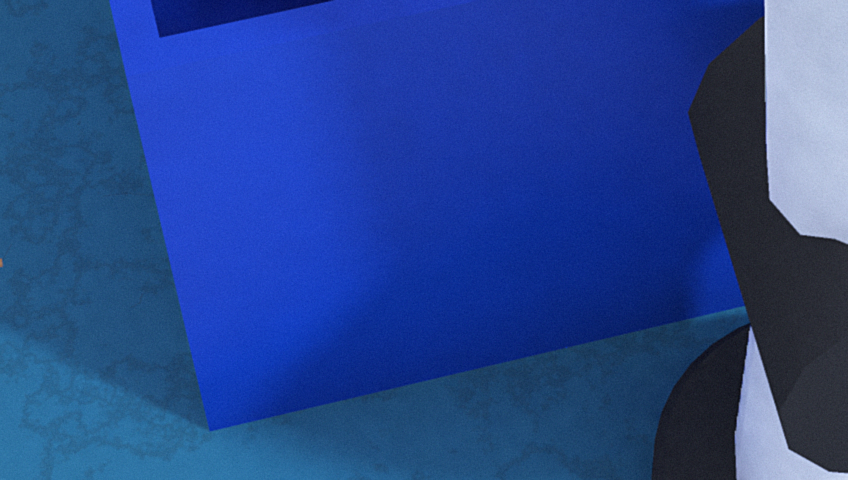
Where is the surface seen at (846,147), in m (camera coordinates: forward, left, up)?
(0.615, -0.116, 0.025)

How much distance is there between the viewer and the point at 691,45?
30.14 inches

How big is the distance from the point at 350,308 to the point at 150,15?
16.6cm

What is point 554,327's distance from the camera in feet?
2.91

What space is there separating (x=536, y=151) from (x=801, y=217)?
0.502 ft

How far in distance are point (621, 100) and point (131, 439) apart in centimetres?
24.8

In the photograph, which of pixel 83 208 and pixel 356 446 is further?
pixel 83 208

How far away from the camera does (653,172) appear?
820 millimetres

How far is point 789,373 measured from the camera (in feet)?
2.17

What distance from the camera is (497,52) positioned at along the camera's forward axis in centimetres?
74.3

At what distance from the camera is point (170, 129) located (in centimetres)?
73.3

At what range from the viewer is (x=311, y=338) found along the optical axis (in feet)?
2.79

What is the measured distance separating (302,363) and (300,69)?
0.17 meters

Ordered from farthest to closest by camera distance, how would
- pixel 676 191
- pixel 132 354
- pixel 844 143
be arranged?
1. pixel 132 354
2. pixel 676 191
3. pixel 844 143

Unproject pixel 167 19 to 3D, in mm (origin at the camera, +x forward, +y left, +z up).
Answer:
(1009, 116, 99)

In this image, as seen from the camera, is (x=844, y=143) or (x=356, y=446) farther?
(x=356, y=446)

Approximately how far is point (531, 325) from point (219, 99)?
20.5 centimetres

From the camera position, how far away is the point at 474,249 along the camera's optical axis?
2.726 ft

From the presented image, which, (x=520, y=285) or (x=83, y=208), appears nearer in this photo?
(x=520, y=285)

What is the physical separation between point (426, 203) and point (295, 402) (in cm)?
12.5

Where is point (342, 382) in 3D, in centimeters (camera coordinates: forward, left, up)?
(88.2, 3.2, -5.6)

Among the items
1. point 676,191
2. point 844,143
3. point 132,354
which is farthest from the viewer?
point 132,354

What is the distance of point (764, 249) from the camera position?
0.68 metres
